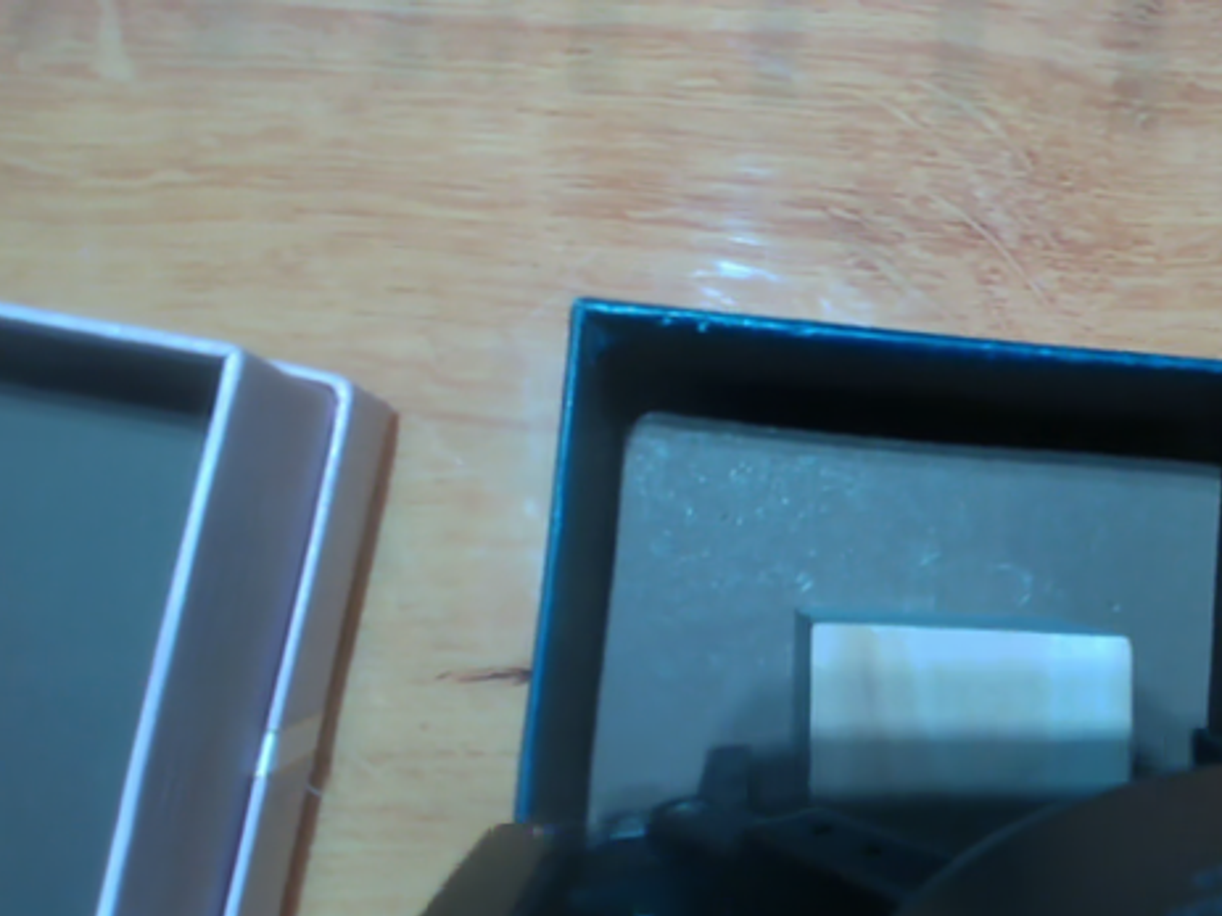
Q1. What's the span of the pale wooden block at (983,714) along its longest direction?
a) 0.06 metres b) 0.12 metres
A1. a) 0.06 metres

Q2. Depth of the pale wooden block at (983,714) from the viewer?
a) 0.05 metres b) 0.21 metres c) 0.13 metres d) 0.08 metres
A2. b) 0.21 metres

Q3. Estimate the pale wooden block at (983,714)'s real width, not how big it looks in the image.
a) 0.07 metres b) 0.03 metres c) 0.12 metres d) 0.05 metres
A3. b) 0.03 metres

